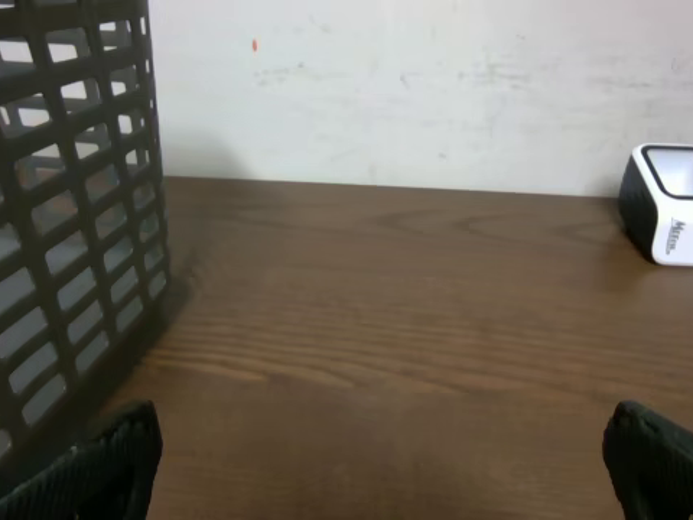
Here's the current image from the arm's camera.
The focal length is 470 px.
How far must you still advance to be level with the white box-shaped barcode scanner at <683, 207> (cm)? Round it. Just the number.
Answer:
34
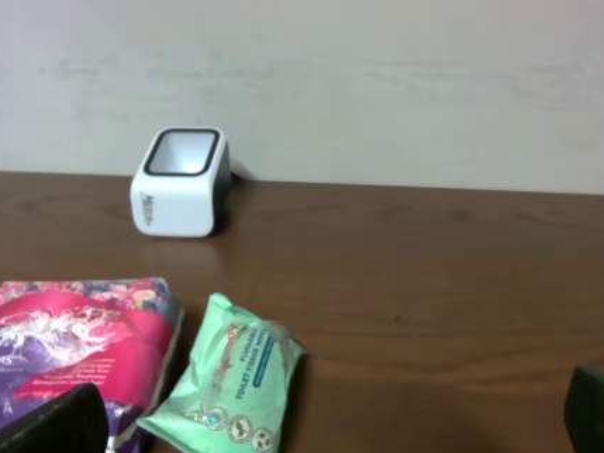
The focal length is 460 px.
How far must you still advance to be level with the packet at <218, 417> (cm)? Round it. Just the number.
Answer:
11
